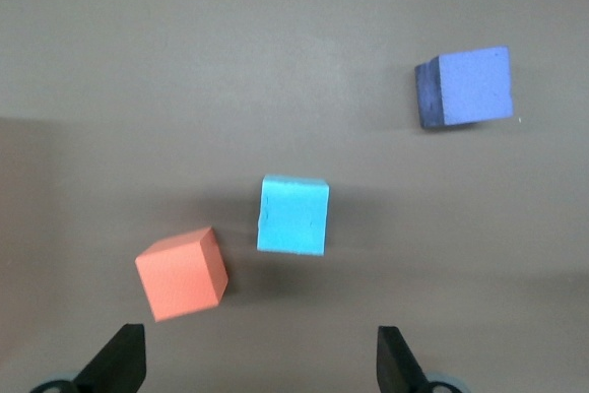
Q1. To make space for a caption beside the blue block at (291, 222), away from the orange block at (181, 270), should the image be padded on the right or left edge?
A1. right

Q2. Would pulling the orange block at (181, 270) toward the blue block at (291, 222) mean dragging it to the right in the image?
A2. yes

